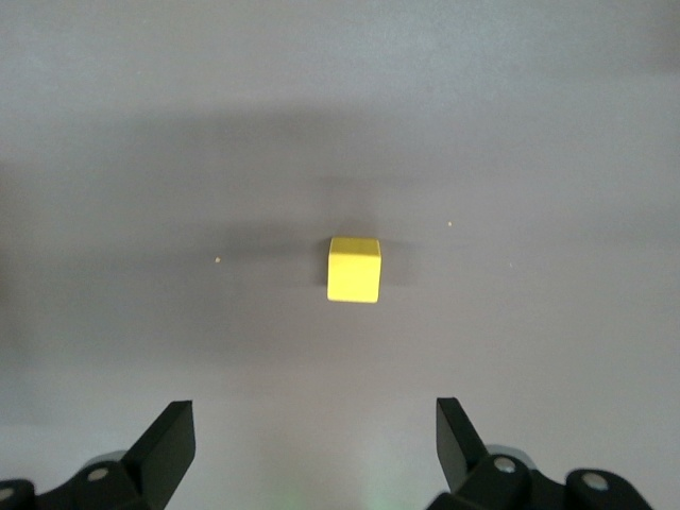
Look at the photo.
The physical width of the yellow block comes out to 4.9 cm.
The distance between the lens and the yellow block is 38.9 cm.
